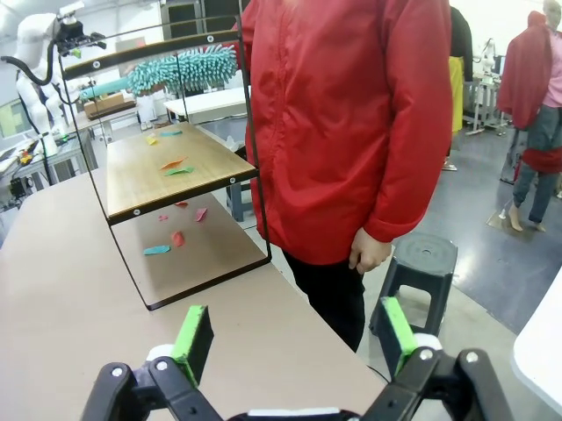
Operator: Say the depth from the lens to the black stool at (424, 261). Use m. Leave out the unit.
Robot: 1.132
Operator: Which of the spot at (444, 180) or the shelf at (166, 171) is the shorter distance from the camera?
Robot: shelf at (166, 171)
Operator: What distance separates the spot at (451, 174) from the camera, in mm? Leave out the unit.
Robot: 2650
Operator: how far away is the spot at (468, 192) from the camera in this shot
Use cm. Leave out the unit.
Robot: 232.0
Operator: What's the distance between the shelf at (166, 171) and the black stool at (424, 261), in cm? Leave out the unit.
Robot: 102.7
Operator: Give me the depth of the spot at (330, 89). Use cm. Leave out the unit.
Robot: 47.7
